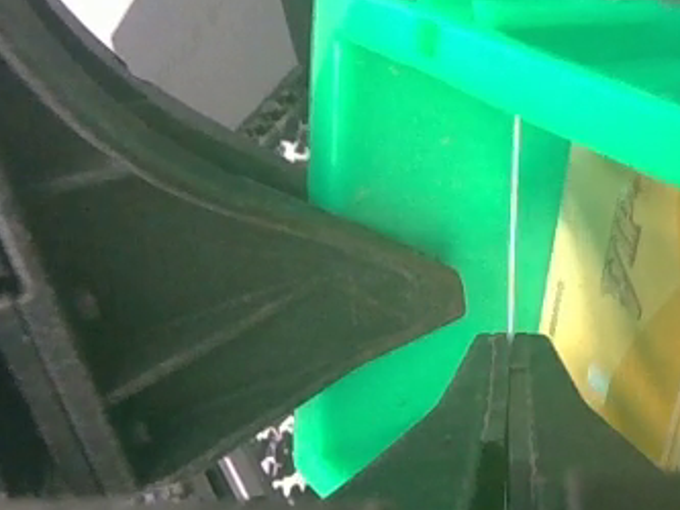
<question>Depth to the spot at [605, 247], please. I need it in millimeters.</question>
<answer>Roughly 217 millimeters from the viewpoint.</answer>
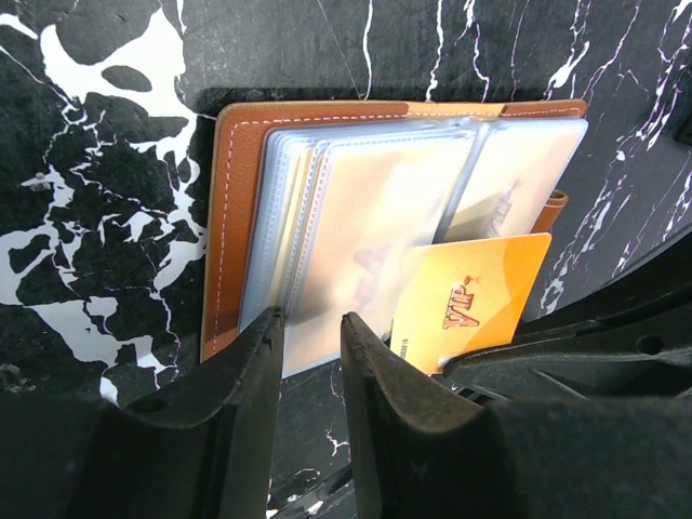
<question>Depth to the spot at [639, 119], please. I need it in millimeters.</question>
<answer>Roughly 257 millimeters from the viewpoint.</answer>
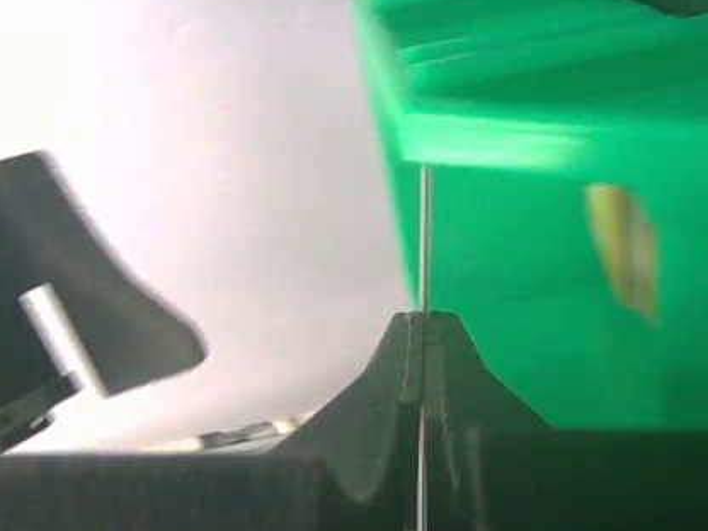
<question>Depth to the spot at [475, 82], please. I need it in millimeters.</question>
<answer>Roughly 130 millimeters from the viewpoint.</answer>
